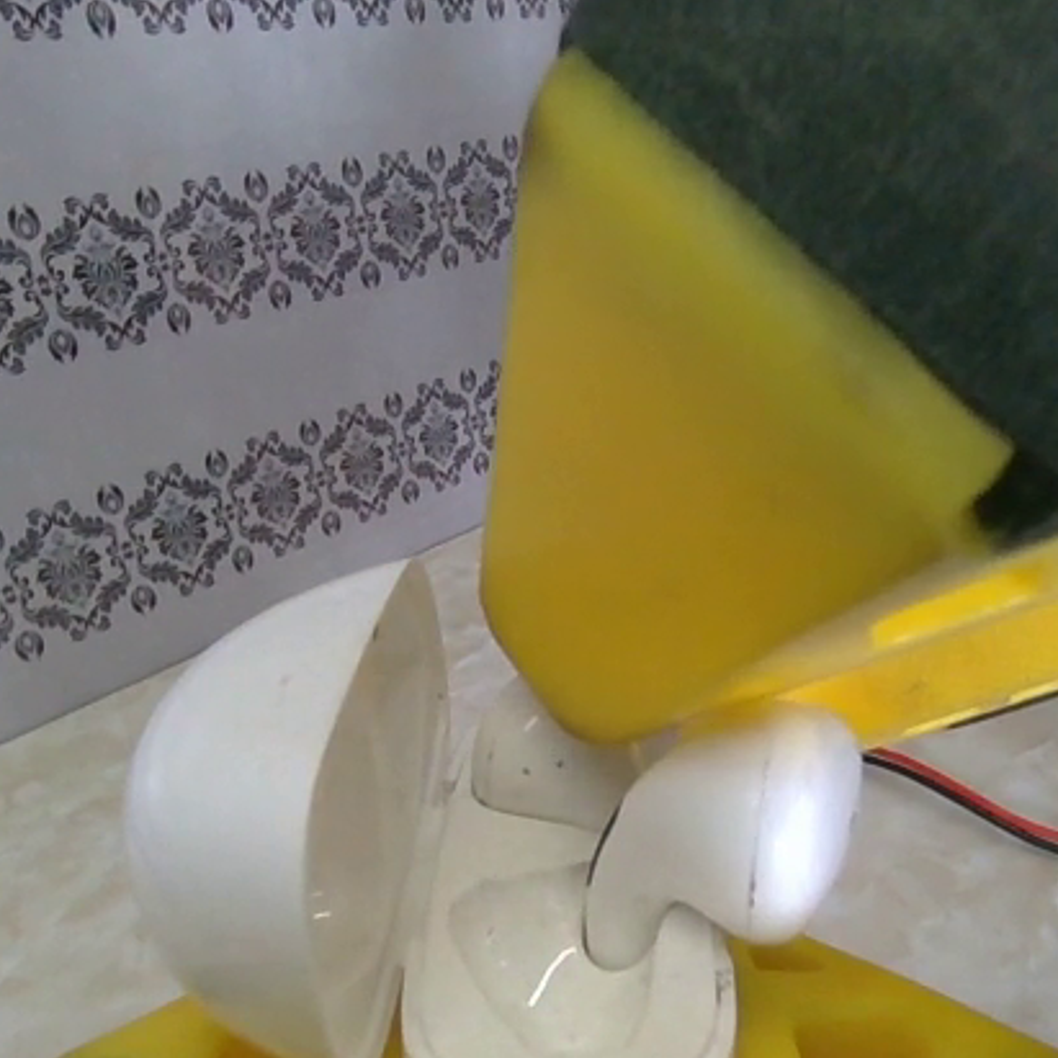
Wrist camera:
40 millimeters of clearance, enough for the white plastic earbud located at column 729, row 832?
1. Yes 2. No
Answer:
1. Yes
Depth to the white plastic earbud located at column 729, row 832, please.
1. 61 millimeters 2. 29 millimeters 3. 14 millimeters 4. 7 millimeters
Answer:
1. 61 millimeters
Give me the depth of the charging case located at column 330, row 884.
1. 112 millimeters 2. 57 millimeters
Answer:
2. 57 millimeters
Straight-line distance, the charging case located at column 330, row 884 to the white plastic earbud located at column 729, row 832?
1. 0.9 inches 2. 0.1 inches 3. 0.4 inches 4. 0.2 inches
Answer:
1. 0.9 inches
